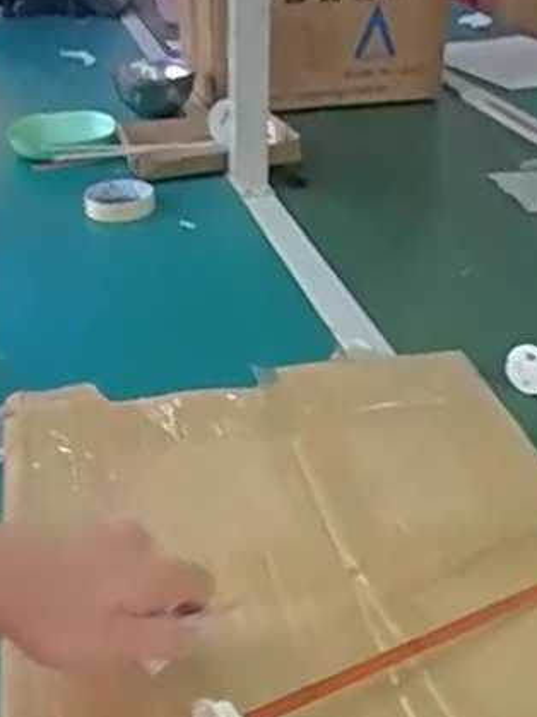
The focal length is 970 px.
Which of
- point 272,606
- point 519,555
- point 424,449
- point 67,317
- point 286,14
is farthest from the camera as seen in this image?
point 286,14

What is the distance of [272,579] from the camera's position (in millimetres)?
563

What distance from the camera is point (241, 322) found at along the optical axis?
112.5cm

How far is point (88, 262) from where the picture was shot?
112.7cm

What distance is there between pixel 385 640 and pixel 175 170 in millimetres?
836

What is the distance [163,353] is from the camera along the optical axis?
1126 mm

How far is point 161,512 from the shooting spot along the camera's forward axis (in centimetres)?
60.8

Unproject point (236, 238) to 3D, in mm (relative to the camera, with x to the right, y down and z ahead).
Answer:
(-37, -138, 1139)

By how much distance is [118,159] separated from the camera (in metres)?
1.26

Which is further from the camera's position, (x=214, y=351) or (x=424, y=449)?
(x=214, y=351)

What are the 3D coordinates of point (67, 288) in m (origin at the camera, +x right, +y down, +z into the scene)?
(-0.233, -0.081, 1.121)

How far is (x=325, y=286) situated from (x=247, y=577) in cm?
56.6

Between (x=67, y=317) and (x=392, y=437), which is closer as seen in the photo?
(x=392, y=437)

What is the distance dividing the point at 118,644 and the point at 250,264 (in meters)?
0.71

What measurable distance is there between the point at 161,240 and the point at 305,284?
0.586 feet

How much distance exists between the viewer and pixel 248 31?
115.7cm

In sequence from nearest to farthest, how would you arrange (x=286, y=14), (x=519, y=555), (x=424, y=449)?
(x=519, y=555)
(x=424, y=449)
(x=286, y=14)

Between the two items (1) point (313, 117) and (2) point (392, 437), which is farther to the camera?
(1) point (313, 117)

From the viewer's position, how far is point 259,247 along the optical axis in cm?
113.6

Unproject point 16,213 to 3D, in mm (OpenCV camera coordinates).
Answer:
(-304, -175, 1164)

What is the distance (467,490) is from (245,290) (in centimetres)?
52.0

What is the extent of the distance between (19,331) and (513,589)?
702mm

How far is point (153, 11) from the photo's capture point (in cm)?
262.9
